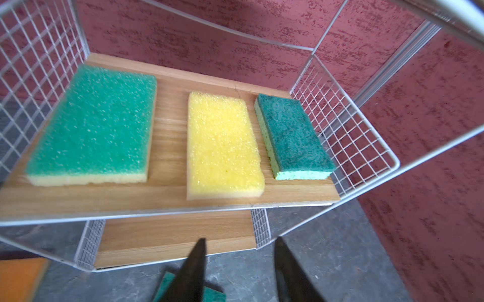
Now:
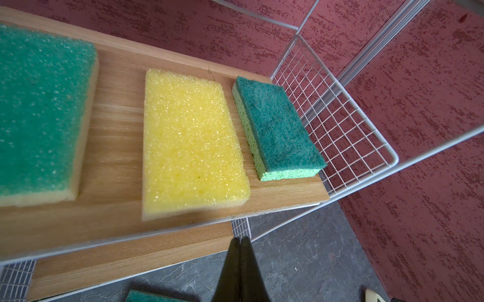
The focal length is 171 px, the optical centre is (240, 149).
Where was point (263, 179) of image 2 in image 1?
[277, 178]
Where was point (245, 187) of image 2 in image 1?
[261, 181]
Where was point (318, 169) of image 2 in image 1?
[327, 172]
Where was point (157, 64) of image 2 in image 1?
[196, 86]
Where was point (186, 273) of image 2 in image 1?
[211, 265]
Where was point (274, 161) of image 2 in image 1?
[286, 163]
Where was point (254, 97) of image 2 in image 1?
[272, 110]
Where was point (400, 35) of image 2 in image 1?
[432, 42]
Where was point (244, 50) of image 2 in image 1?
[267, 67]
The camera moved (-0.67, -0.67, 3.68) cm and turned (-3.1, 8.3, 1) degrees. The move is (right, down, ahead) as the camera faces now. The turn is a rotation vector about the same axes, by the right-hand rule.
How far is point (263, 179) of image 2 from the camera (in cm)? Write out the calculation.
Same point in image 1: (277, 178)
Lens distortion: small
Without the rotation = (277, 178) rotated by (3.1, -8.3, -1) degrees = (252, 168)
Parallax in x = 252 − 263 = -11 px
Pixels from centre = 252 − 240 = 12 px
Depth = (focal length × move right − pixels from centre × move ahead) ÷ parallax = (171 × (-0.67) − 12 × 3.68) ÷ (-11) = (-114.57 − 44.16) ÷ (-11) = -158.73 ÷ (-11) = 14.4 cm
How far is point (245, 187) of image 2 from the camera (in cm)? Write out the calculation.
Same point in image 1: (261, 181)
Lens distortion: small
Without the rotation = (261, 181) rotated by (3.1, -8.3, -1) degrees = (237, 171)
Parallax in y = 171 − 187 = -16 px
Pixels from centre = 171 − 149 = 22 px
Depth = (focal length × move down − pixels from centre × move ahead) ÷ parallax = (171 × (-0.67) − 22 × 3.68) ÷ (-16) = (-114.57 − 80.96) ÷ (-16) = -195.53 ÷ (-16) = 12.2 cm
